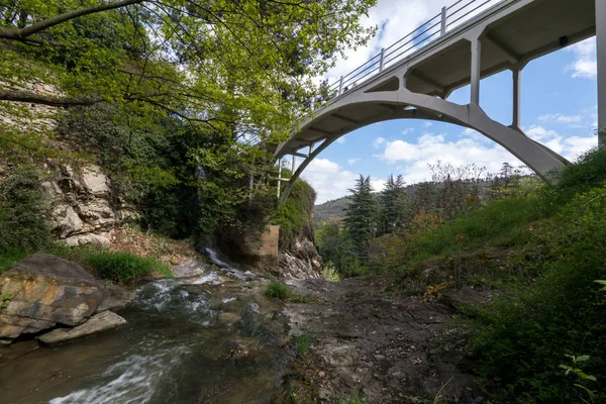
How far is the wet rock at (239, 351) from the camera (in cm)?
345.1
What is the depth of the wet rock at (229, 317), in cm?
478.5
